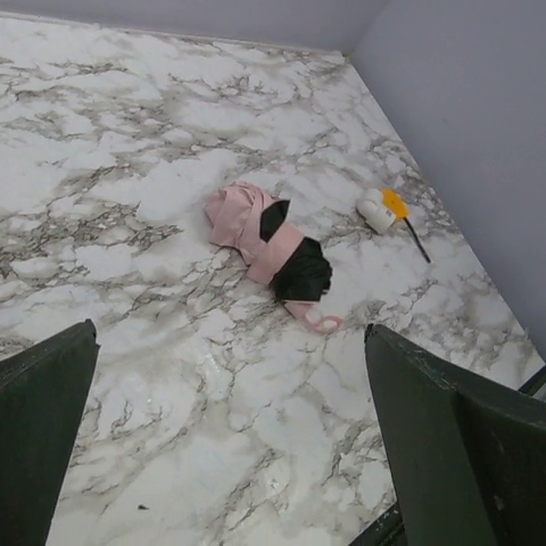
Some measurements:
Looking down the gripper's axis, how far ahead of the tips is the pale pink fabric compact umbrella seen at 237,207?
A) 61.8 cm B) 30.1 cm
B)
